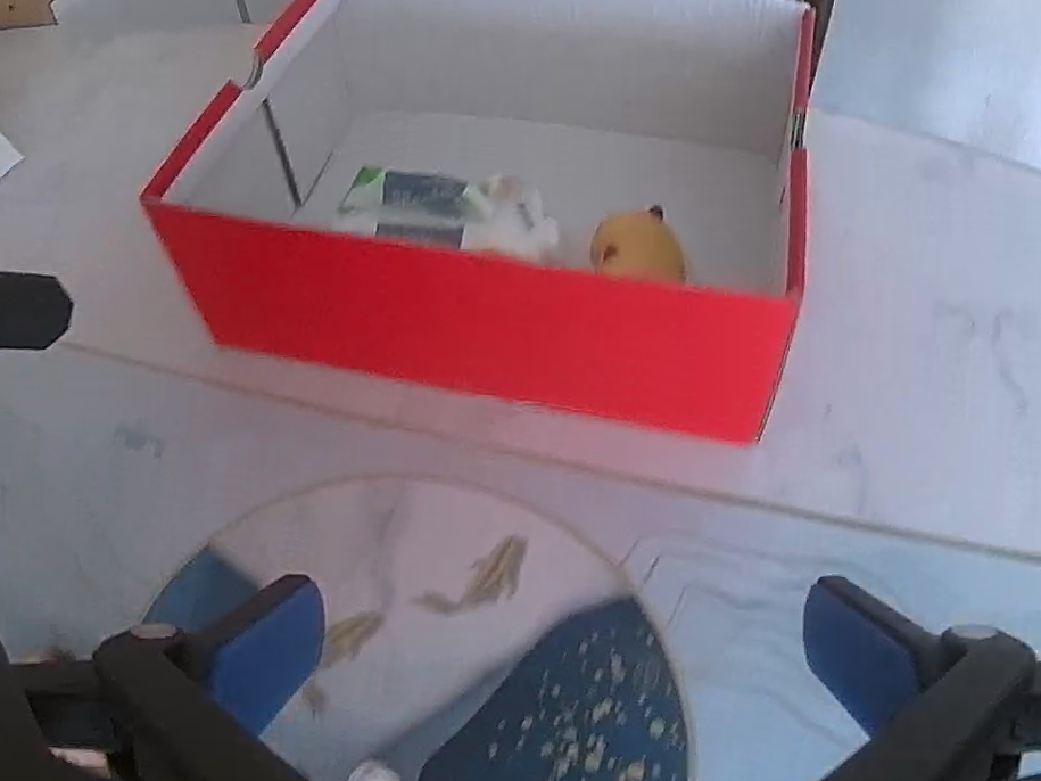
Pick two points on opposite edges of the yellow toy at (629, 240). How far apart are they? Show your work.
Physical span ≈ 4.3 cm
Opposite edges: (591, 238), (681, 245)
Span in pixels = sqrt((681 - 591)^2 + (245 - 238)^2) = 90 px
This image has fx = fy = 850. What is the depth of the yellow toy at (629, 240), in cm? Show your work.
Depth = focal length * physical span / span in pixels = 850 * 4.3 / 90 = 40.6 cm
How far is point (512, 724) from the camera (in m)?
0.314
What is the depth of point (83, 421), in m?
0.394
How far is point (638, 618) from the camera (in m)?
0.338
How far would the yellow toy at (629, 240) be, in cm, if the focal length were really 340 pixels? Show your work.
Depth = focal length * physical span / span in pixels = 340 * 4.3 / 90 = 16.2 cm
